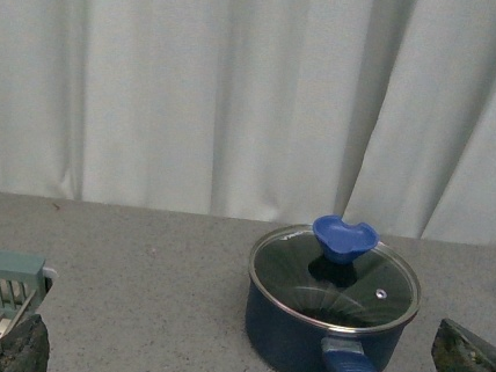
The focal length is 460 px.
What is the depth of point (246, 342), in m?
0.492
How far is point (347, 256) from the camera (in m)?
0.422
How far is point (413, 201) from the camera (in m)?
0.671
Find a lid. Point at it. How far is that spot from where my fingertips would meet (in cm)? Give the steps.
Where the fingertips would meet: pixel (240, 332), depth ≈ 10.2 cm
Lid: pixel (384, 299), depth ≈ 43.9 cm
Forward = object depth - fingertip depth = 43.9 - 10.2 = 33.7 cm
Right of the fingertips ≈ 17.1 cm
Down from the fingertips ≈ 3.0 cm
Straight-line distance = √(forward² + right² + down²) = √(33.7² + 17.1² + 3.0²) = 37.9 cm
